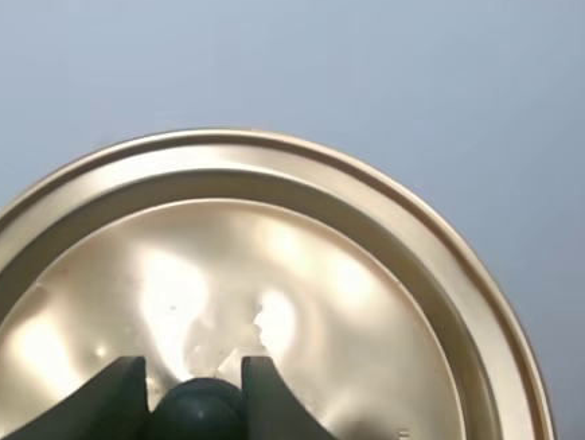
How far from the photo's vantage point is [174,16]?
211 millimetres

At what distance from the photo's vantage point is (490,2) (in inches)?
8.57

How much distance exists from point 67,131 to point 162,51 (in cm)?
4.9

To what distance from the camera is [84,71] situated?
202 mm

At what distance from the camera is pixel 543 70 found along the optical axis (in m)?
0.208

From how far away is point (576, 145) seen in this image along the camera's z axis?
0.199 metres

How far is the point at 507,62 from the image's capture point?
0.209m

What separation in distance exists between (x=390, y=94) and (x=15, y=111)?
145 millimetres

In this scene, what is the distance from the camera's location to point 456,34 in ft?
0.698

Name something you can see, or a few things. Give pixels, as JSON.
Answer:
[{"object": "gold lid", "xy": [336, 328]}]

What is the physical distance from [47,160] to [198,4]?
0.087 metres

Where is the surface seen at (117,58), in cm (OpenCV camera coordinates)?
(-6.9, -6.4, 20.5)

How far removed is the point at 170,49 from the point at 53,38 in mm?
48

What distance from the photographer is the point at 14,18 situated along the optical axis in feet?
0.680

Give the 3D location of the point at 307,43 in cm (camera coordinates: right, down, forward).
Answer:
(0.5, -6.9, 20.9)
